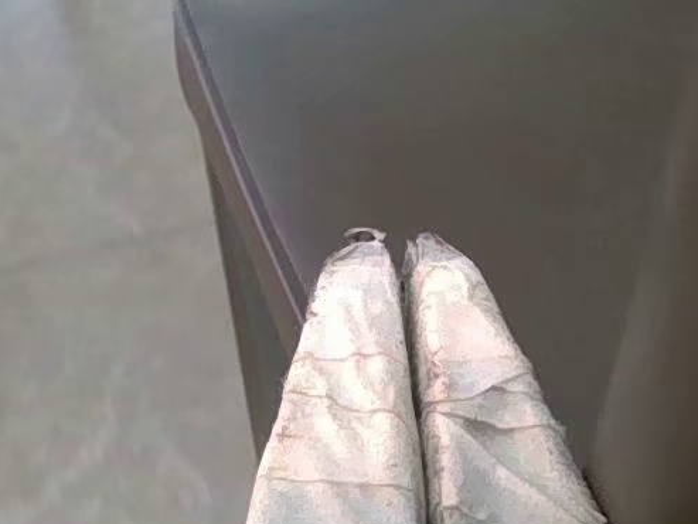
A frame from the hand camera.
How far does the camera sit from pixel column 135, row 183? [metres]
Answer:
Roughly 1.288 m.
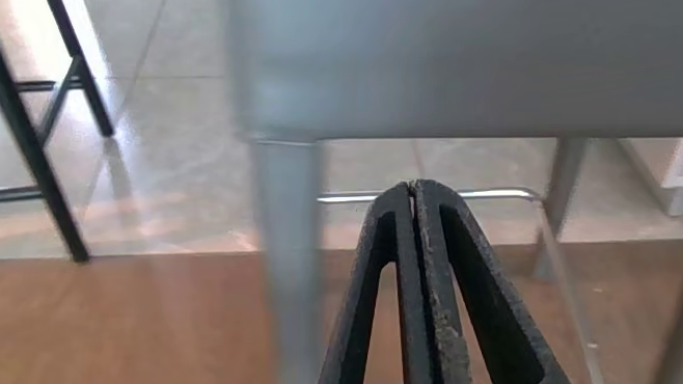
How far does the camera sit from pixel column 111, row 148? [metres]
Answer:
Roughly 1.345 m.
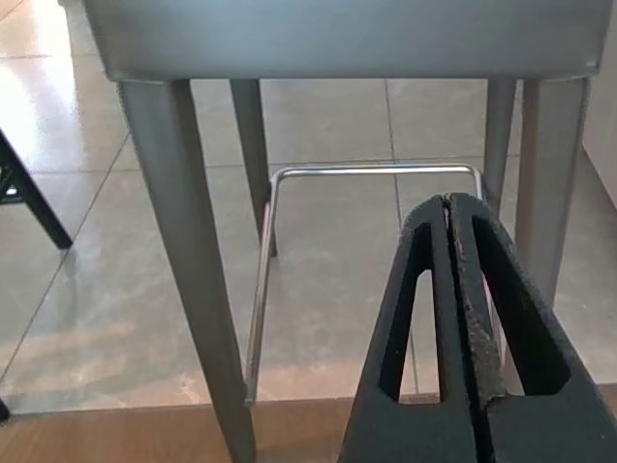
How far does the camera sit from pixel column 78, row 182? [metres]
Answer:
Roughly 1.397 m.
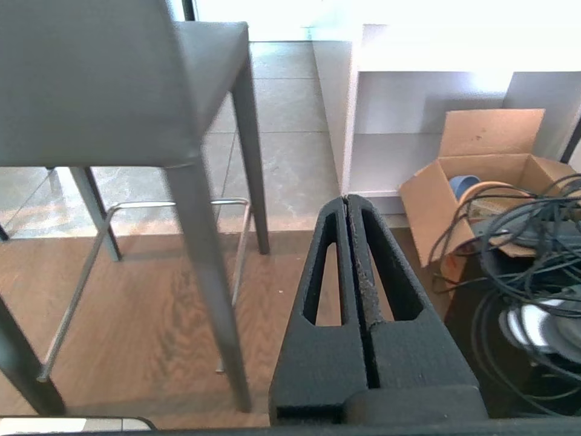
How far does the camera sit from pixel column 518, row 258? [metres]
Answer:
Roughly 0.625 m.
